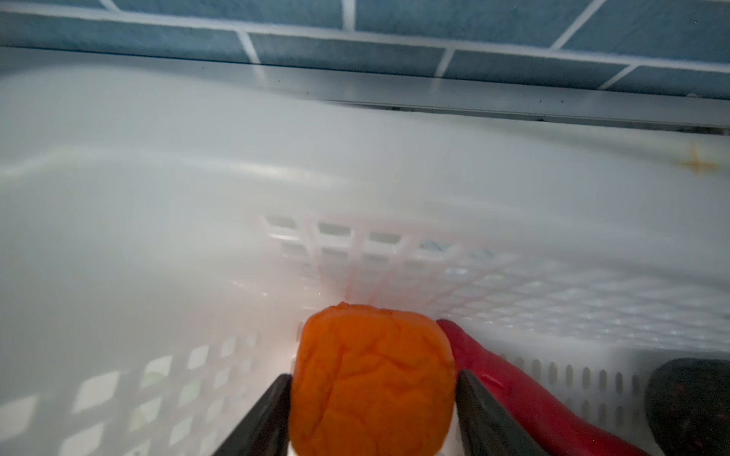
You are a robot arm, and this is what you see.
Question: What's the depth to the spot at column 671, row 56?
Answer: 0.161 m

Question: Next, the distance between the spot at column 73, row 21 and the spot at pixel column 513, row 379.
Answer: 0.292 m

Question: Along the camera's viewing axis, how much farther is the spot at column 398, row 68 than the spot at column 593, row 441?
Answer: 0.058 m

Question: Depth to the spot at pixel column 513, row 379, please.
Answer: 0.120 m

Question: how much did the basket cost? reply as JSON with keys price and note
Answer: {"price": null, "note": "can't tell the price from the photo"}

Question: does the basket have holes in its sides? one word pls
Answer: Yes

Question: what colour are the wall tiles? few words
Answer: Blue-grey with pale grout

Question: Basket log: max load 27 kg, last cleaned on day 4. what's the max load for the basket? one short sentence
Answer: The basket's max load is 27 kg.

